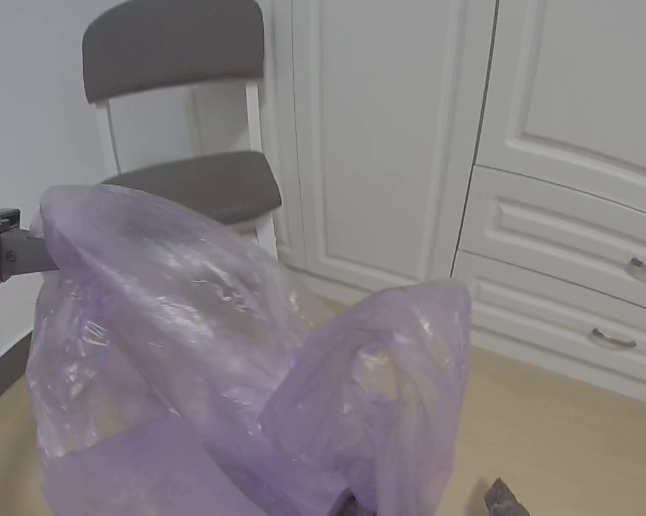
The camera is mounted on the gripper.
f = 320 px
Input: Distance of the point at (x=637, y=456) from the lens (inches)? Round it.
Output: About 16 inches.
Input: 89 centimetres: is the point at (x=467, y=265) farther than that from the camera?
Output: No.
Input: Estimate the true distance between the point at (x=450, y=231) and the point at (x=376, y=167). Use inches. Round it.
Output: About 8 inches.
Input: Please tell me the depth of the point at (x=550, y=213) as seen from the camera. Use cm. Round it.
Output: About 51 centimetres.
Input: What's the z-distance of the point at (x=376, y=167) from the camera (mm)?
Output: About 678 millimetres.
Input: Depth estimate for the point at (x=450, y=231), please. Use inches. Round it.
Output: About 26 inches.
